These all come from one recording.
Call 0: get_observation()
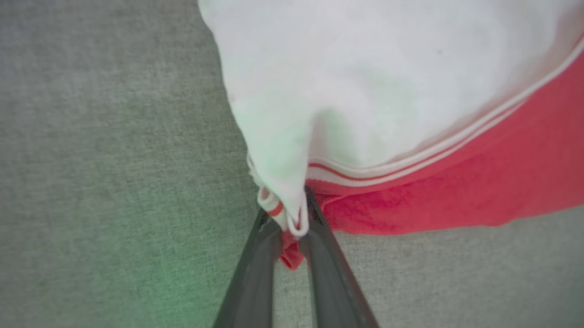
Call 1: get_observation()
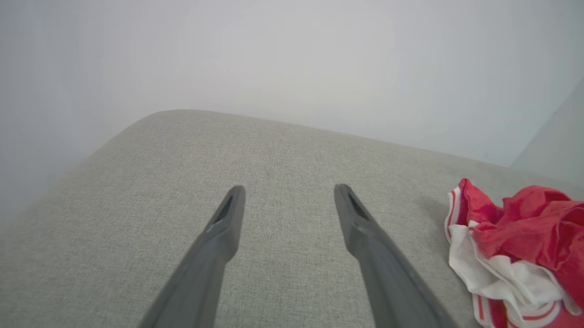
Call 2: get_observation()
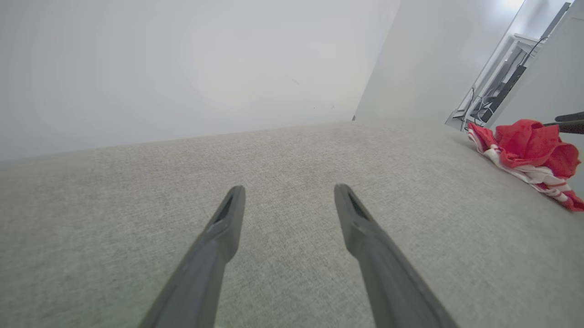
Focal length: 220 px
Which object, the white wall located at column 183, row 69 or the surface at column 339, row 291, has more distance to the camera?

the white wall located at column 183, row 69

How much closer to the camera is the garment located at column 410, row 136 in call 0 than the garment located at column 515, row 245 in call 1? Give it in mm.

85 mm

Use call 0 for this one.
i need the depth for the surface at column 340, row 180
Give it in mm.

95 mm

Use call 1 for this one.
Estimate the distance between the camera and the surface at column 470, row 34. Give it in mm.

494 mm

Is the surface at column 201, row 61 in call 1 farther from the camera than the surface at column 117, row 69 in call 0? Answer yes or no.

yes

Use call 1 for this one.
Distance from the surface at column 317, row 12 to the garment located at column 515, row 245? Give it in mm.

505 mm

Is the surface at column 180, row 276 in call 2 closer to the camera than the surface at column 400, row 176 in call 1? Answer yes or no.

yes

